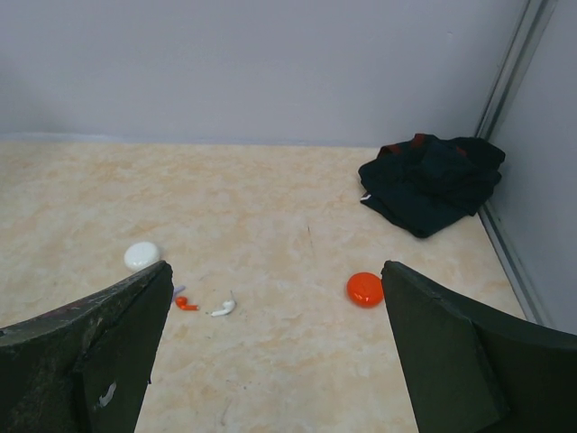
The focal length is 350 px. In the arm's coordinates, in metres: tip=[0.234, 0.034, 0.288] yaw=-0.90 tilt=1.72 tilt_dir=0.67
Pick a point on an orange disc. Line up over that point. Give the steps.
Orange disc: pixel (365, 290)
Where the gripper would land: below the picture
Error right in the picture ≈ 0.099 m
Error up in the picture ≈ 0.177 m
Picture right, in the arm's axes = (cos(yaw), sin(yaw)) = (cos(-0.90), sin(-0.90)) = (0.622, -0.783)
Picture up, in the arm's axes = (-sin(yaw), cos(yaw)) = (0.783, 0.622)
Move = error right × picture right + error up × picture up = 0.099 × (0.622, -0.783) + 0.177 × (0.783, 0.622) = (0.200, 0.033) m
Goal = tip + move = (0.234, 0.034) + (0.200, 0.033) = (0.434, 0.067) m
Distance to move = √(0.200² + 0.033²) = 0.203 m
Lined up to begin with (within 0.02 m)? 0.203 ≥ 0.02, so no
